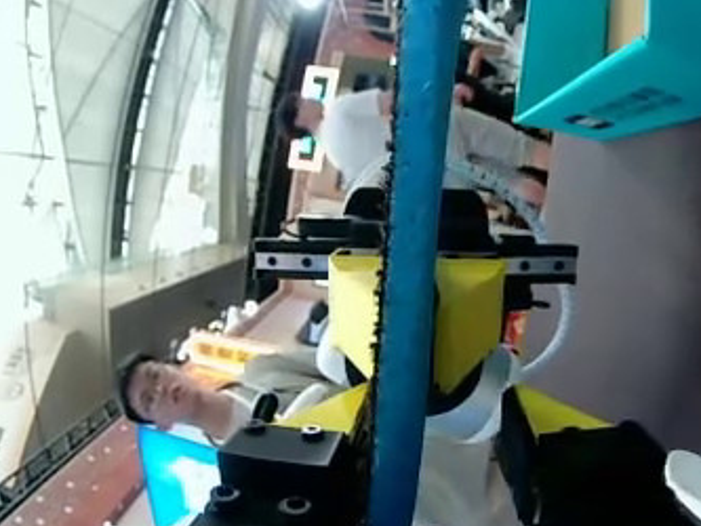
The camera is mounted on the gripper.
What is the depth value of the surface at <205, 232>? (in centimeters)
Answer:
about 691.6 centimeters
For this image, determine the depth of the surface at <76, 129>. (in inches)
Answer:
about 179.7 inches
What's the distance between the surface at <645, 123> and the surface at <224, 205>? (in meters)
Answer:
about 7.005 meters
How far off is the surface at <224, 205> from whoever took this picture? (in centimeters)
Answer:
about 694.1 centimeters
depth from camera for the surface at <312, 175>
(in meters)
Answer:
about 7.214 meters
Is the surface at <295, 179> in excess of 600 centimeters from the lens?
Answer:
yes
